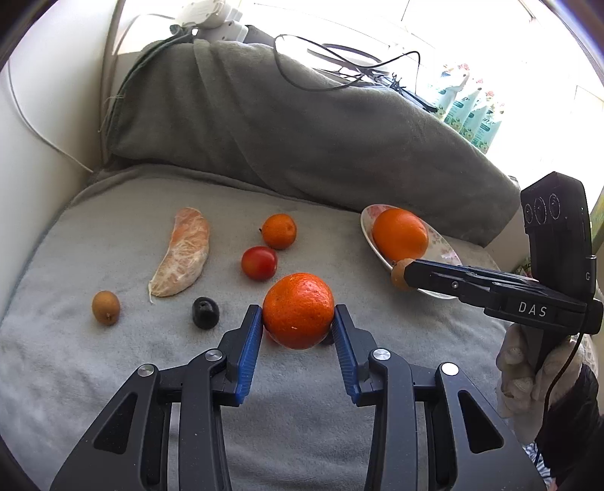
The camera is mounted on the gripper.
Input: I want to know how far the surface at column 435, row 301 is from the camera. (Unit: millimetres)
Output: 258 millimetres
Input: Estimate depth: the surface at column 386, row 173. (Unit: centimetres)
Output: 30.8 centimetres
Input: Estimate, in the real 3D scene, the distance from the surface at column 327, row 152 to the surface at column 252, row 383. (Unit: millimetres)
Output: 272 millimetres
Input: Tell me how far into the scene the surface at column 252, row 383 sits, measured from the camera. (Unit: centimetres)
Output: 14.0 centimetres
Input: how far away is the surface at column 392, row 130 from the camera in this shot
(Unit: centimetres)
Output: 25.6 centimetres
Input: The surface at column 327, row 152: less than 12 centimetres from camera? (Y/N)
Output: N
